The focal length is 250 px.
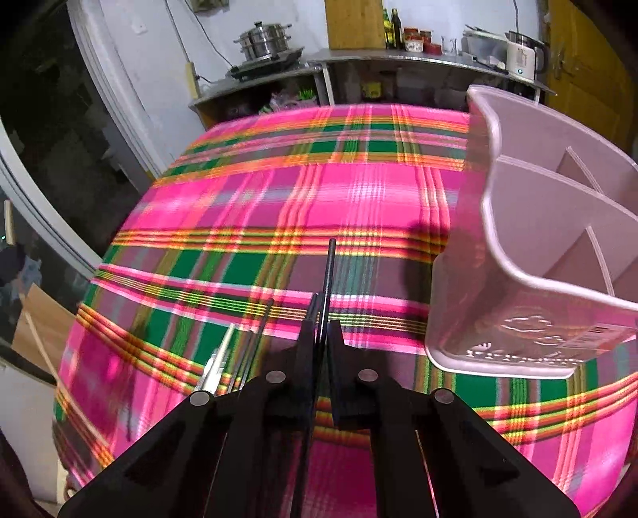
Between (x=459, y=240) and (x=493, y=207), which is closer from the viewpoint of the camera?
(x=493, y=207)

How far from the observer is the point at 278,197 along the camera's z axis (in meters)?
0.267

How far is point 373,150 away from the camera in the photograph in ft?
0.944

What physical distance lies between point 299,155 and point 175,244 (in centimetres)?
20.2

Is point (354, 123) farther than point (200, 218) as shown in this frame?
Yes

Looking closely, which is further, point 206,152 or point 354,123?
point 206,152

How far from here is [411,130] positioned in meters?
0.312

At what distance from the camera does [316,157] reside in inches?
11.87

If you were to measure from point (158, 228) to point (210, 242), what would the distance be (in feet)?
0.388

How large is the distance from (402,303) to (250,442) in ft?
0.480

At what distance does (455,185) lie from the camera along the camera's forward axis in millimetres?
229

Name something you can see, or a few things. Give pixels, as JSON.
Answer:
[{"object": "black chopstick", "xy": [328, 279]}, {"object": "pink holder", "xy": [530, 255]}]

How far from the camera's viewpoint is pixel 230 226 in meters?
0.257

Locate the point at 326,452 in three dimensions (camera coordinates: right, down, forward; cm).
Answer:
(0.5, 11.8, 12.5)

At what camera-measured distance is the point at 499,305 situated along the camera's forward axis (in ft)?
0.233

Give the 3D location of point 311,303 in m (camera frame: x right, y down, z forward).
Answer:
(-0.005, 0.026, 0.183)

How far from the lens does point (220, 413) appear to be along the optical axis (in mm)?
64

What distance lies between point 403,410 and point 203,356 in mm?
171
